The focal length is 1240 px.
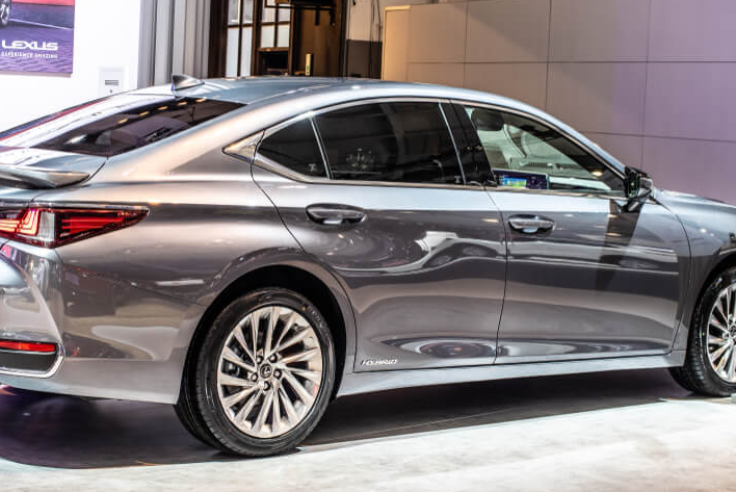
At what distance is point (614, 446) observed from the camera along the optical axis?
511 cm

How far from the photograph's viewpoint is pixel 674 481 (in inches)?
182

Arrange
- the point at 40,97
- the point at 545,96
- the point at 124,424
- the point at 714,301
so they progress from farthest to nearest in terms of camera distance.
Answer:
the point at 545,96, the point at 40,97, the point at 714,301, the point at 124,424

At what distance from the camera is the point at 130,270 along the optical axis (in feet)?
13.5

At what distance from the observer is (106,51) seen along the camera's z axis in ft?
31.2

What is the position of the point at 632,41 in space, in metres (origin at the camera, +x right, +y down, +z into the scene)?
(3.30, -2.56, 15.48)

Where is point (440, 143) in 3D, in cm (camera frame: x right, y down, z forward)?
(30, -42, 509)

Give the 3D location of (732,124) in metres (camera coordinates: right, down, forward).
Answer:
(4.11, -1.37, 14.06)

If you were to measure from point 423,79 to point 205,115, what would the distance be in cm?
1513

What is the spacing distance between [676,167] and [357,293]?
10.9m

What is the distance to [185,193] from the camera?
4.27 meters

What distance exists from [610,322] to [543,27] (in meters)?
11.9

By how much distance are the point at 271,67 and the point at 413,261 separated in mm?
19070

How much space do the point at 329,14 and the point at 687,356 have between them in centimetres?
1545

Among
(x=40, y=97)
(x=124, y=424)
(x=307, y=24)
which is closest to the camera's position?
(x=124, y=424)

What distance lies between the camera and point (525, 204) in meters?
5.23

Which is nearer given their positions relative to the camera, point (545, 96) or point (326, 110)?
point (326, 110)

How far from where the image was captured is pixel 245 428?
176 inches

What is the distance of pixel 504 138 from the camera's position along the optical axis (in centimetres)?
536

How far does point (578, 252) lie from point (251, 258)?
167cm

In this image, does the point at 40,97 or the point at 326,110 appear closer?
the point at 326,110

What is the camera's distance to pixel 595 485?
450 centimetres

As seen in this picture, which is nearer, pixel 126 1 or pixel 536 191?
pixel 536 191
